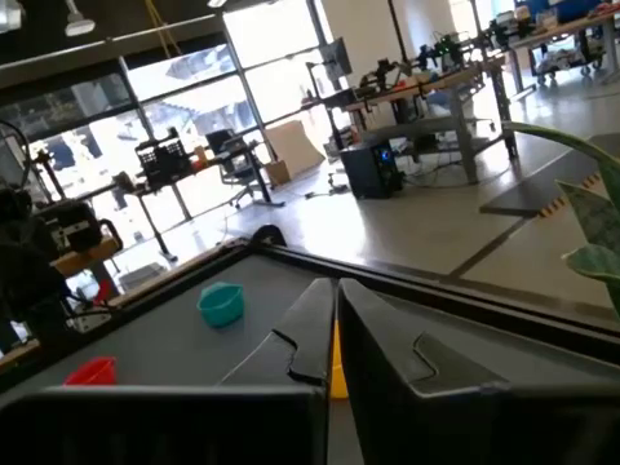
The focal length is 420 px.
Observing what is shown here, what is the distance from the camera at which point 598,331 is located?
297 mm

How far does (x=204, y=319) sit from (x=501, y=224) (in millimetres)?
1967

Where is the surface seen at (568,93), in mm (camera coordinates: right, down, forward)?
(2326, -1246, 3862)

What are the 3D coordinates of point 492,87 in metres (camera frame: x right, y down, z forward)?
(1.352, -1.074, 3.186)

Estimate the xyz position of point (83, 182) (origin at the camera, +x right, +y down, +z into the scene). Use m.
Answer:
(-2.150, -0.470, 4.026)

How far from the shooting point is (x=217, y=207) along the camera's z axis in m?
4.458

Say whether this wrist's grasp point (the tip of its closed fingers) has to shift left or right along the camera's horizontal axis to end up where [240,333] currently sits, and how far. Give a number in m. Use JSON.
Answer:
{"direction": "left", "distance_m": 0.090}

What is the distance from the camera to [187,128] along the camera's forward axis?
4.434 meters

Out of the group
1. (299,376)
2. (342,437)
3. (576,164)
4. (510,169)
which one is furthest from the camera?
(510,169)

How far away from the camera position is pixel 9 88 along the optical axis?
377.5cm

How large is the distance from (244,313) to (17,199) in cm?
32.5

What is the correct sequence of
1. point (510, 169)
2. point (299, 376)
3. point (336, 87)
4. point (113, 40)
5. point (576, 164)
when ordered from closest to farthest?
point (299, 376) < point (576, 164) < point (510, 169) < point (336, 87) < point (113, 40)

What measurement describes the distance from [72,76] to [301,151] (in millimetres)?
2278

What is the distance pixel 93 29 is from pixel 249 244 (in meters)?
4.288

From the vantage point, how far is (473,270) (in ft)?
6.131

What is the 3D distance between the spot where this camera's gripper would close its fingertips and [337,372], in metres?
0.281

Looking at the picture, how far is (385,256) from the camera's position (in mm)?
2308

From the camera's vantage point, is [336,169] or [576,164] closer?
[576,164]

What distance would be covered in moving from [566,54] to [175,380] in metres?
4.955

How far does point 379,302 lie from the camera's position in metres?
0.092

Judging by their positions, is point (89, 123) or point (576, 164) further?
point (89, 123)

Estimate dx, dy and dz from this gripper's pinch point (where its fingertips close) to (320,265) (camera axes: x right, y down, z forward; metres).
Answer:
(0.005, 0.025, 0.468)

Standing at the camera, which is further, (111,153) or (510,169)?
(111,153)

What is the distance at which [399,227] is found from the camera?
260.3 cm

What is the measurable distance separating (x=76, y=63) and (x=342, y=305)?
4.759m

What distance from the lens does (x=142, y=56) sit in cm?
424.0

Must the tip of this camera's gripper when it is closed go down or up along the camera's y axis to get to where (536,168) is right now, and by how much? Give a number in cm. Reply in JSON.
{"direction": "up", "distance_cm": 42.2}
